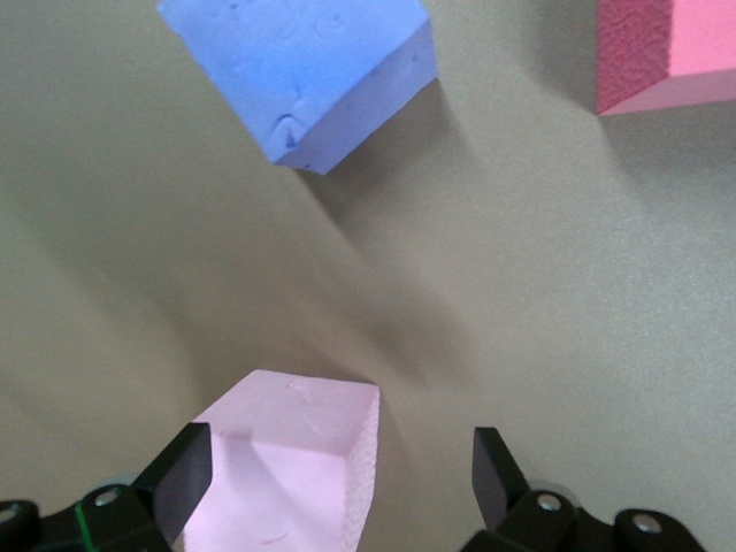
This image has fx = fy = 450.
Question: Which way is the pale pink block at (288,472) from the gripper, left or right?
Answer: Relative to my fingers, the pale pink block at (288,472) is on my left.

